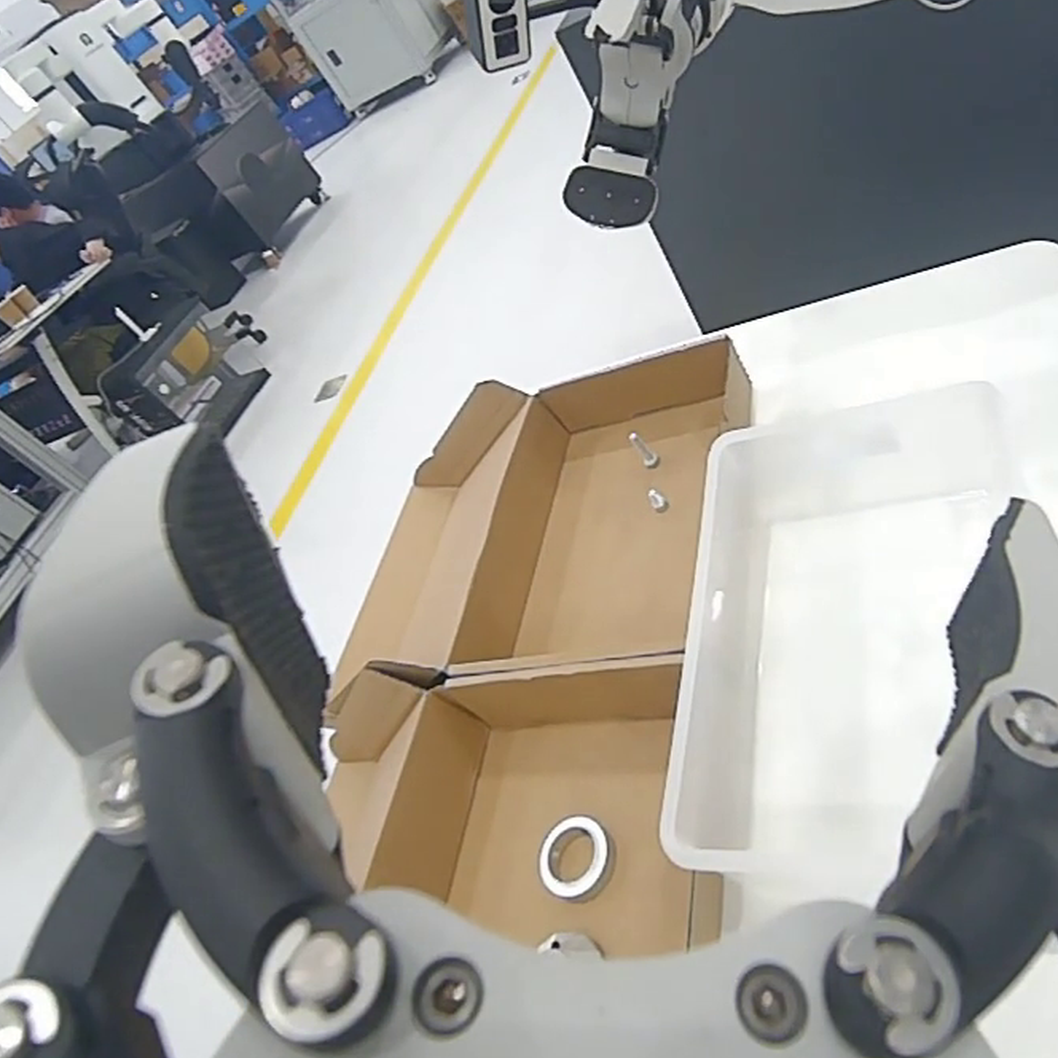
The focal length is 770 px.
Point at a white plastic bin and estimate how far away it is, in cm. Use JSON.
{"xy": [842, 547], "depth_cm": 56.8}
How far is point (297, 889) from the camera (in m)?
0.065
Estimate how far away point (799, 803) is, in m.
0.459
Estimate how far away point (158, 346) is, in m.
2.933
